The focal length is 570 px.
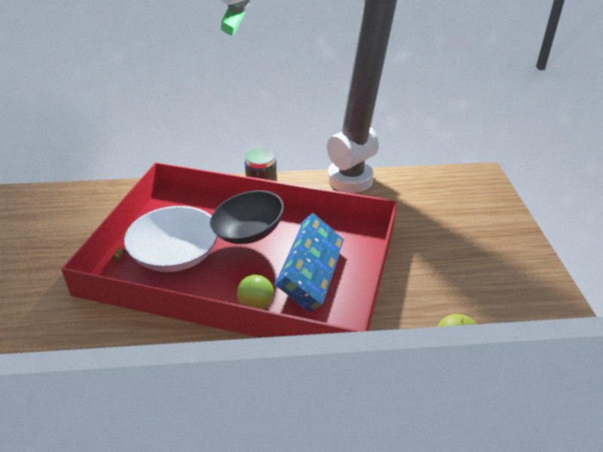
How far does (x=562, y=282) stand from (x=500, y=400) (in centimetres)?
77.6

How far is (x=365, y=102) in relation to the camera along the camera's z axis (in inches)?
50.94

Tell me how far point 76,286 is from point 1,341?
16.3 centimetres

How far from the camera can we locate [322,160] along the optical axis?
2.918 m

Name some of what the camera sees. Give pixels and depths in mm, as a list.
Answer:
- box [310,264]: 1141 mm
- jar [261,164]: 1373 mm
- bowl [170,238]: 1293 mm

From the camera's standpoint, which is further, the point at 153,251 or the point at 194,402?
the point at 153,251

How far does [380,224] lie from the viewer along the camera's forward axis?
1.341m

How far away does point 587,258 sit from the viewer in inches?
92.41

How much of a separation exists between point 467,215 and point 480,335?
3.120 ft

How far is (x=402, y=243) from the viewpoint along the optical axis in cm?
129.3

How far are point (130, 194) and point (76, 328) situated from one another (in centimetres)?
34.8

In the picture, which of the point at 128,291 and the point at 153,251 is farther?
the point at 153,251

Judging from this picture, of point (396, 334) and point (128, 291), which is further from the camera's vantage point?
point (128, 291)

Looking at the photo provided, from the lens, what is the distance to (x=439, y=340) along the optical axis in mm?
462

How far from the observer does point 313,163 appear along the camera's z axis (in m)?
2.896

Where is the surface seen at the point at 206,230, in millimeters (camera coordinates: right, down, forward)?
(-213, 11, 1283)

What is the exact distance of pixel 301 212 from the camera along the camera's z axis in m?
1.379

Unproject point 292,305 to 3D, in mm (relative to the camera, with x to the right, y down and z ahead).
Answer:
(-17, 158, 1141)
